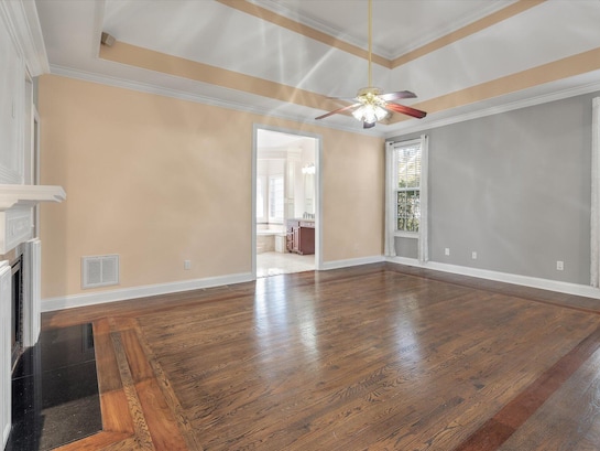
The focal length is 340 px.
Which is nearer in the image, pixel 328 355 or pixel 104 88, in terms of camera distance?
pixel 328 355

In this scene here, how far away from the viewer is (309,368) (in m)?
2.55

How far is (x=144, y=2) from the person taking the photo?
11.9ft

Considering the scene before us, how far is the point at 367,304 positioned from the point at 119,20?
4.20 metres

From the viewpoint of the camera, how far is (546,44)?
13.4ft

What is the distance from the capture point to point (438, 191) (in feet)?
20.6

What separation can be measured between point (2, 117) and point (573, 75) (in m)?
5.72

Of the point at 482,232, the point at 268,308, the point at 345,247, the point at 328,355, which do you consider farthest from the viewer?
the point at 345,247

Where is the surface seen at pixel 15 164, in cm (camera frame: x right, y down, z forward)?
(-222, -47, 279)

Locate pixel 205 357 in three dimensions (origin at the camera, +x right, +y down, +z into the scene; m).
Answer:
(-0.75, 1.05, 2.76)

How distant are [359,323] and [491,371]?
4.30 ft

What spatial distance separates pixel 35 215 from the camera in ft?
13.0

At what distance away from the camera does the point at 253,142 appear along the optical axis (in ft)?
18.0

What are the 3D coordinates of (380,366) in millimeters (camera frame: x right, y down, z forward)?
(607, 1059, 2554)

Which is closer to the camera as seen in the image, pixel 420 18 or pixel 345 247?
pixel 420 18

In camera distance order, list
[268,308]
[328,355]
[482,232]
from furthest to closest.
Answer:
[482,232] → [268,308] → [328,355]

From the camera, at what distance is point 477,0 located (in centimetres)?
400

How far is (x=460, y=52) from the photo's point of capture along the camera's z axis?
15.4 ft

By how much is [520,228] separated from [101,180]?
232 inches

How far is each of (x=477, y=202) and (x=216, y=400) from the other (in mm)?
5205

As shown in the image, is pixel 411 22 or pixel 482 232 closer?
pixel 411 22

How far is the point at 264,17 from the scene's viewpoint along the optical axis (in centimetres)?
421

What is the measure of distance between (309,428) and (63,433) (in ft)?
4.32
